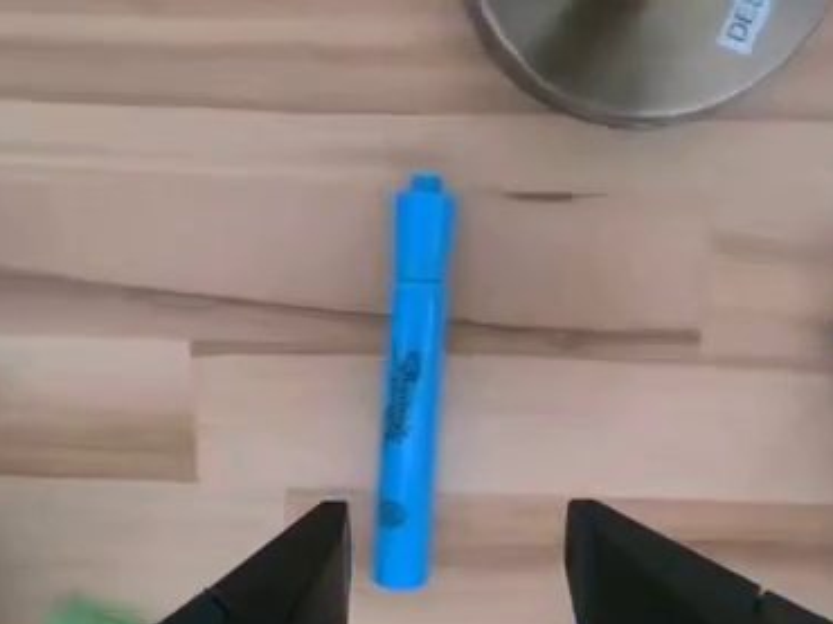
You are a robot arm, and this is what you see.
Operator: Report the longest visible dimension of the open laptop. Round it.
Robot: not in the image
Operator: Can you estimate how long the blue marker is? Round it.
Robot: approximately 0.12 m
